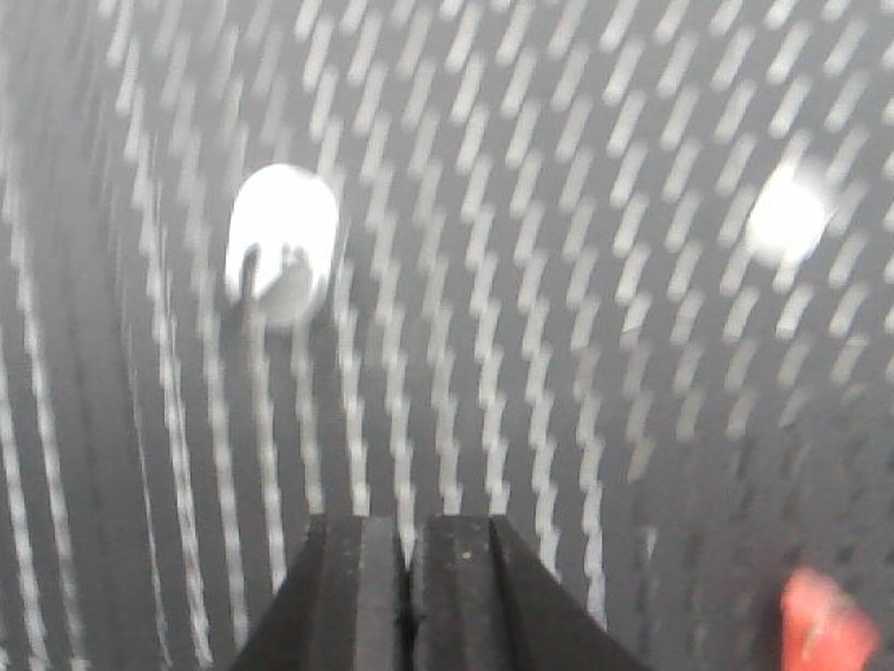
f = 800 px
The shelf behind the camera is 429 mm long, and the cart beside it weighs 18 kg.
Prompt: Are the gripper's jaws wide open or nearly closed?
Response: Nearly closed

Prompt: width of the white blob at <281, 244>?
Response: Around 1.5 inches.

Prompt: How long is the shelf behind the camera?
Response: 429 mm

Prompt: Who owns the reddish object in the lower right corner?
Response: The photo can't show who owns it.

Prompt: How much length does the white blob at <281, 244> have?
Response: Around 2.2 inches.

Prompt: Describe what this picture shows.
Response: A blurry close view of a dark grey surface covered in rows of pale dashes, with two bright white patches, a reddish object in the lower right corner and dark gripper jaws at the bottom.

